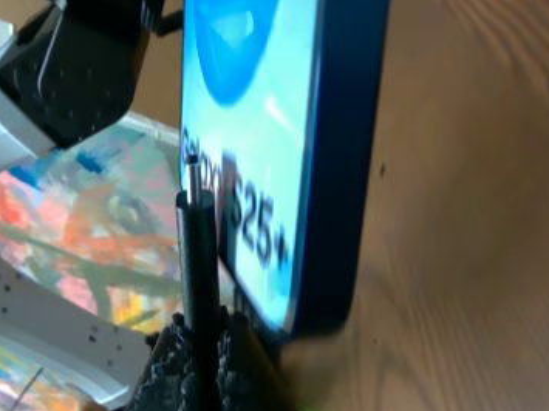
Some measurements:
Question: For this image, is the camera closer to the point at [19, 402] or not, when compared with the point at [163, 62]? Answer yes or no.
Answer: No

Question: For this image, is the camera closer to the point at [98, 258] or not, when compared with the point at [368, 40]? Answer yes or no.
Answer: No

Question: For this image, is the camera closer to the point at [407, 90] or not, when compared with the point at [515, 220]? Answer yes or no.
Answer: No

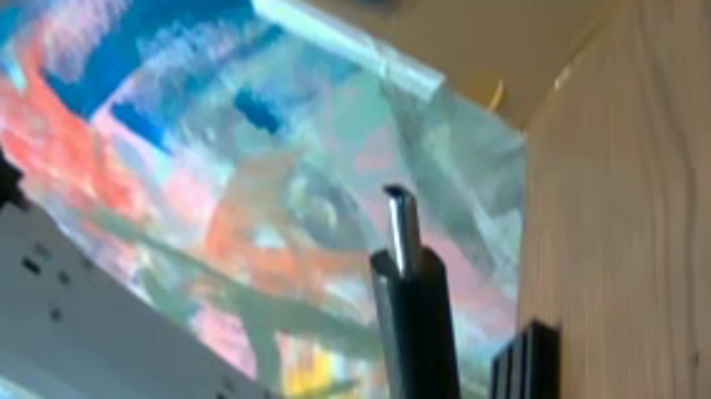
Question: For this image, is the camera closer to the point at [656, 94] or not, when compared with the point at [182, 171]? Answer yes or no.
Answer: Yes

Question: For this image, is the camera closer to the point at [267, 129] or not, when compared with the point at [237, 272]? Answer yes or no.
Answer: Yes

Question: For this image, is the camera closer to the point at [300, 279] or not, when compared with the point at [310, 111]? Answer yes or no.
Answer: No

